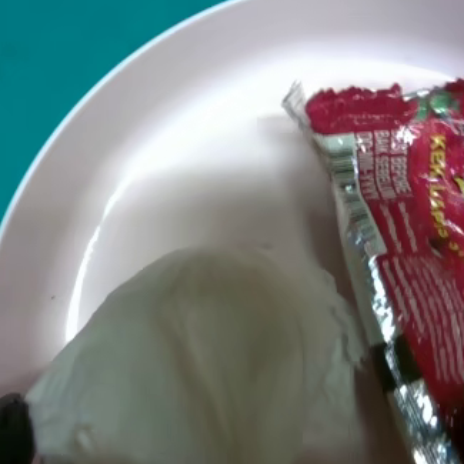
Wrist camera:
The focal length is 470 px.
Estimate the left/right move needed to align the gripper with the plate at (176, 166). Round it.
left by 0.02 m

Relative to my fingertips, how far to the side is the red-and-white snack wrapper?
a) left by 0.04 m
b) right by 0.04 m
b) right by 0.04 m

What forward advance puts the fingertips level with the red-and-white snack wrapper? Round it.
0.03 m

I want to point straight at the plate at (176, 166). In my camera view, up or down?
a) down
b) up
b) up

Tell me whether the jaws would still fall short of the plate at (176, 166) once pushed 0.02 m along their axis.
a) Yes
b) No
a) Yes

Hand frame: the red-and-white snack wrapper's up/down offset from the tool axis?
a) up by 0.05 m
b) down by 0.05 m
a) up by 0.05 m

